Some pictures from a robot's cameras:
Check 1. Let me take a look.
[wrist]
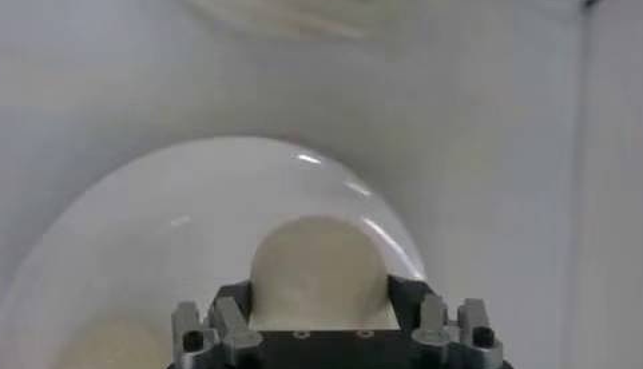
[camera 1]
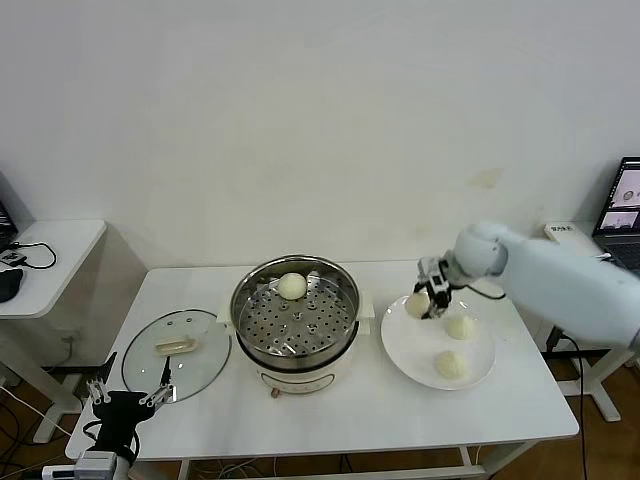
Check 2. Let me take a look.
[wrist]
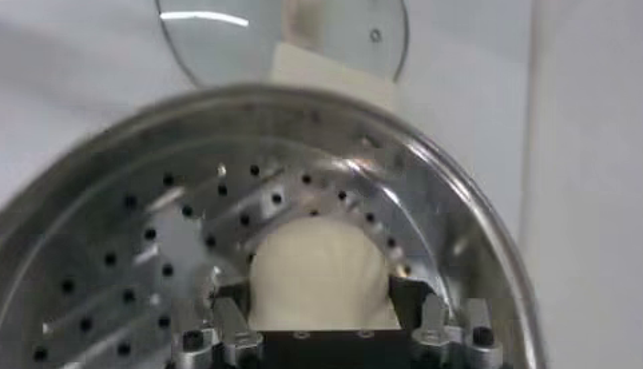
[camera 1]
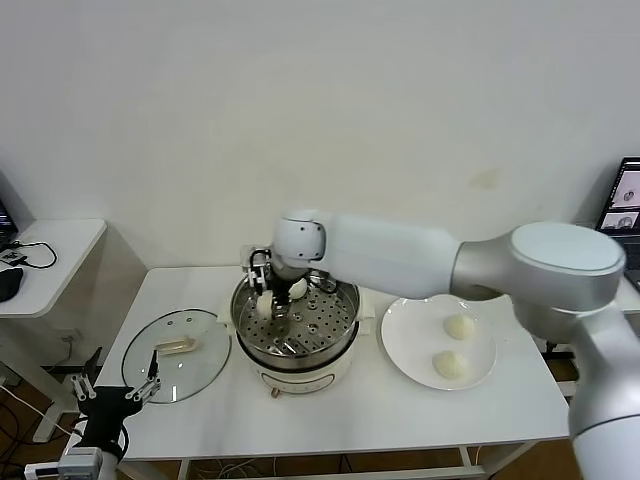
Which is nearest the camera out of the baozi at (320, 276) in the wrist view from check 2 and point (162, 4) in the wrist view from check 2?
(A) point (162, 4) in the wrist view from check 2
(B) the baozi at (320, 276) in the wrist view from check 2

(B)

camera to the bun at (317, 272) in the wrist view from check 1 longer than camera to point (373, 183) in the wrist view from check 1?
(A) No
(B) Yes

(A)

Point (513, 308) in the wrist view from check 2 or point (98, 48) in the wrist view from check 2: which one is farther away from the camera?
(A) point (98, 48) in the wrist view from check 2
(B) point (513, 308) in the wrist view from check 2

(A)

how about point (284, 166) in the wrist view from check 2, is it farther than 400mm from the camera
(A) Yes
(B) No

(B)

